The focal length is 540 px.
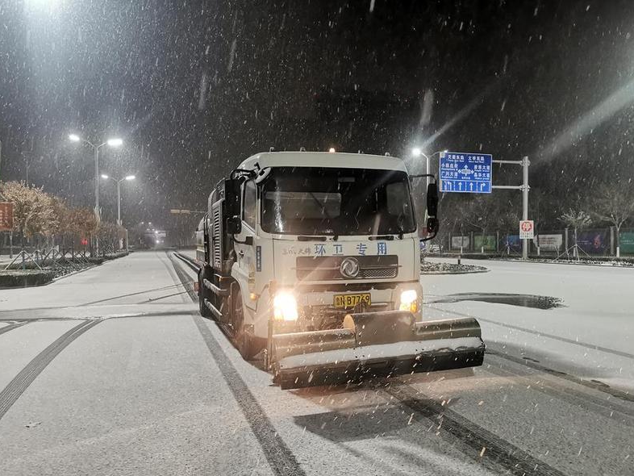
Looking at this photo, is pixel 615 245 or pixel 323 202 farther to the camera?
pixel 615 245

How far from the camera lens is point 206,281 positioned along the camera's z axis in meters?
10.1

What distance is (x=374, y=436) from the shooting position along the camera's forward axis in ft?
13.7

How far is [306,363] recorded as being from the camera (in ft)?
16.3

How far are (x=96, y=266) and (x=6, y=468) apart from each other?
3270 cm

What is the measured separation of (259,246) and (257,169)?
3.48 ft

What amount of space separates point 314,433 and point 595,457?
6.68ft

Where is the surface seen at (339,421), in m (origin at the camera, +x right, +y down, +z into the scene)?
(0.19, 1.55, 4.54)

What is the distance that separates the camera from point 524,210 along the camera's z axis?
3877 centimetres

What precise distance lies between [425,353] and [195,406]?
2.27 metres

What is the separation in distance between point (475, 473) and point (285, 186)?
12.4 ft

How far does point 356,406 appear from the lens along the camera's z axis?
4970 millimetres

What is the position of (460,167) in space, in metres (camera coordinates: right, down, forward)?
(9.02, -4.42, 33.85)

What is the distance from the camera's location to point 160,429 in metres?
4.38

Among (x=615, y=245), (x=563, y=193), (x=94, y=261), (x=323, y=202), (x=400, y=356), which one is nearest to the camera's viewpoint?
(x=400, y=356)

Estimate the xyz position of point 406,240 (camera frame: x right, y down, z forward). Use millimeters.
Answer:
(1053, 34, 6370)

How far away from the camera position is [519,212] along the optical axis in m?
62.5

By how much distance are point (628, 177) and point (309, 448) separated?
55.8 m

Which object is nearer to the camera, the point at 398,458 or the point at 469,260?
the point at 398,458

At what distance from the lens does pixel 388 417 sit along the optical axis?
4.62m

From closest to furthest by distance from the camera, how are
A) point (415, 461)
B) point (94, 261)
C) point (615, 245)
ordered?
point (415, 461) → point (94, 261) → point (615, 245)

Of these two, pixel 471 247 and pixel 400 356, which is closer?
pixel 400 356

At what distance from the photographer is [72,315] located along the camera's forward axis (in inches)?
446
